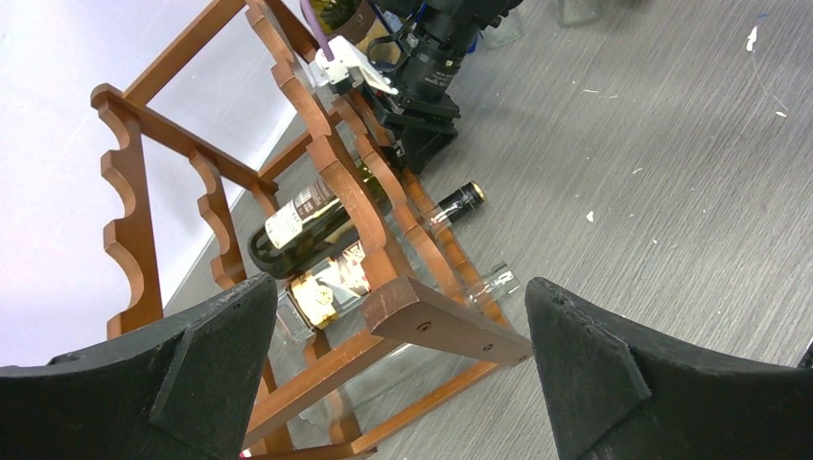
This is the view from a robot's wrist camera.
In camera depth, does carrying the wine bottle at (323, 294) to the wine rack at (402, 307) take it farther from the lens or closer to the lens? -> closer
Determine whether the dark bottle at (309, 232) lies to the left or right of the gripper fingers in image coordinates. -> left
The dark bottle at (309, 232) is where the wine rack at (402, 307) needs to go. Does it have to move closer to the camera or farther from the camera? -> farther
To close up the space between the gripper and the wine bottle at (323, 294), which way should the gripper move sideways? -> left
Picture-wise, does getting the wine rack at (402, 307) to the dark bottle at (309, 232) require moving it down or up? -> up
